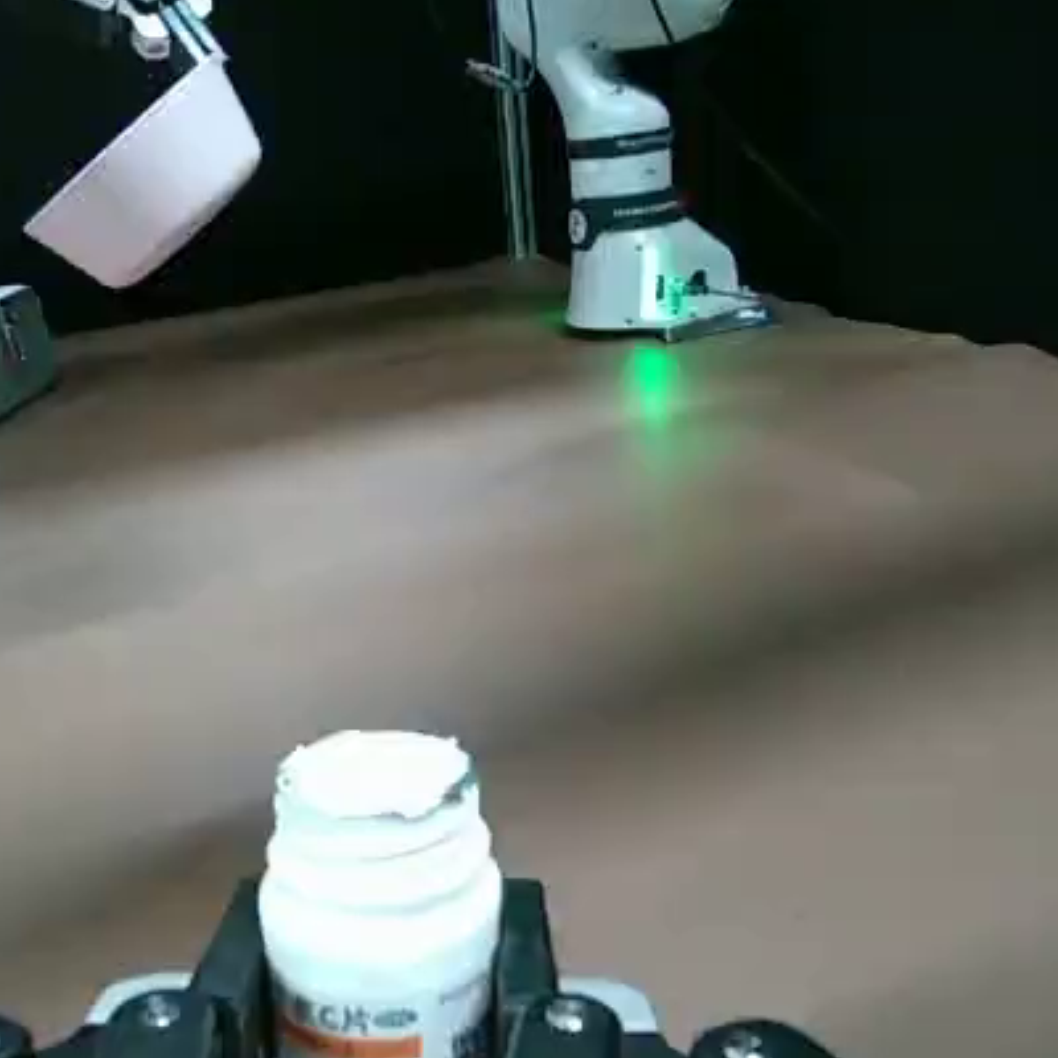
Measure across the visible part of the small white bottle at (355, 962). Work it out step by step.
True size ≈ 2.7 cm
Edges: (271, 962), (490, 962)
Size in pixels = 490 − 271 = 219 px
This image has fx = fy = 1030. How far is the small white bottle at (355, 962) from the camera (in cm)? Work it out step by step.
Depth = focal length × true size / size in pixels = 1030 × 2.7 / 219 = 12.7 cm
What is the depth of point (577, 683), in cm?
49.5
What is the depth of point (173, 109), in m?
0.460
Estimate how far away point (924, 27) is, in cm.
91.4
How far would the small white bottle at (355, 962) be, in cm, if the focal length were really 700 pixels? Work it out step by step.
Depth = focal length × true size / size in pixels = 700 × 2.7 / 219 = 8.6 cm
